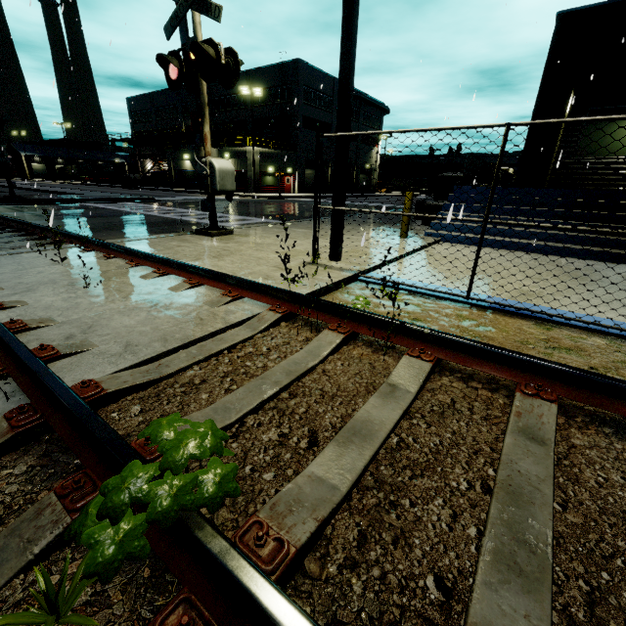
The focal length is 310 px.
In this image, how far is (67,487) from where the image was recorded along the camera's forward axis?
132 centimetres

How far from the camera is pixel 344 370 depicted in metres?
2.46

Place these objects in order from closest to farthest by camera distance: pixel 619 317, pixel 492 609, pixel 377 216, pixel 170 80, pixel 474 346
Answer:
pixel 492 609 → pixel 474 346 → pixel 619 317 → pixel 170 80 → pixel 377 216

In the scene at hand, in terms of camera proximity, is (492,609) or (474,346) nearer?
(492,609)

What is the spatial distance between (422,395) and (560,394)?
88cm

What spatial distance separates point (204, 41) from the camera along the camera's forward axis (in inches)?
243

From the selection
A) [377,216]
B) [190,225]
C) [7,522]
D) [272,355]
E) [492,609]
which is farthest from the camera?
[377,216]

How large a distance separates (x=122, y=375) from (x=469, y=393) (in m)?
2.44

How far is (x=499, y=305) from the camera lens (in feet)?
13.3

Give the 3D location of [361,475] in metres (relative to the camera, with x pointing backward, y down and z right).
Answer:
(-1.55, 0.81, 0.24)

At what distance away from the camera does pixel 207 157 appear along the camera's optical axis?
7.02 meters

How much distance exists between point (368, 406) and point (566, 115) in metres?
13.5

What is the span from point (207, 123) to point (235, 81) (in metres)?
1.07

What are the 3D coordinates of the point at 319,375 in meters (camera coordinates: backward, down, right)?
(-2.40, 0.48, 0.05)

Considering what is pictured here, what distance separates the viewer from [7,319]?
300cm

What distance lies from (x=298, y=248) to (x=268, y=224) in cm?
398

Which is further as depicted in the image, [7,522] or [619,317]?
[619,317]

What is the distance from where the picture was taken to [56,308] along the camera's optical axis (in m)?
3.28

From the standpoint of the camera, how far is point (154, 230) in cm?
1011

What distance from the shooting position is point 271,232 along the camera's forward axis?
28.9 ft

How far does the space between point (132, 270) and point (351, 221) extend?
9005 millimetres

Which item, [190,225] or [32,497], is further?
[190,225]

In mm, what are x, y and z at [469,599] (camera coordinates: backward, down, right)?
(-1090, 996, 543)
